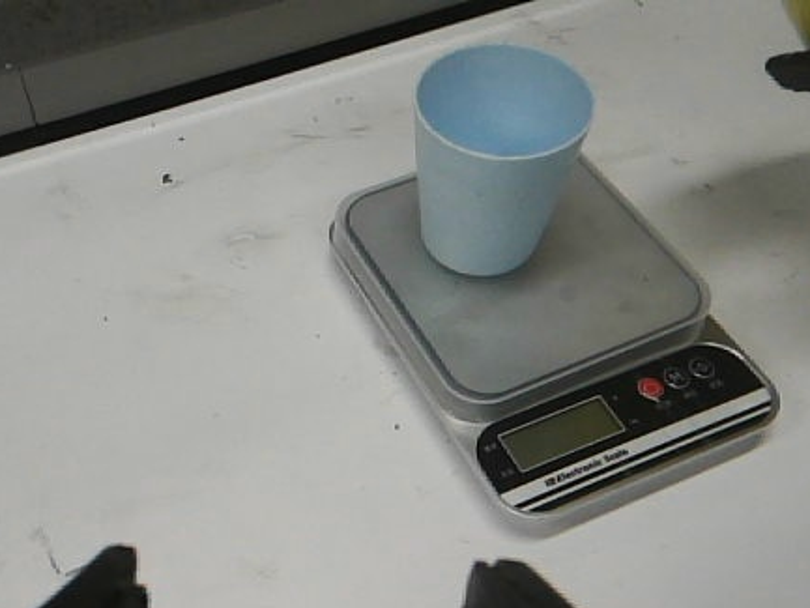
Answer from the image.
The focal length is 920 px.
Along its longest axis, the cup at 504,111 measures 10 cm.
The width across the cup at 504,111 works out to 7 cm.
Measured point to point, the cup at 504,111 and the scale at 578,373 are 12 cm apart.
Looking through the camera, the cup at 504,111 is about 42 cm away.
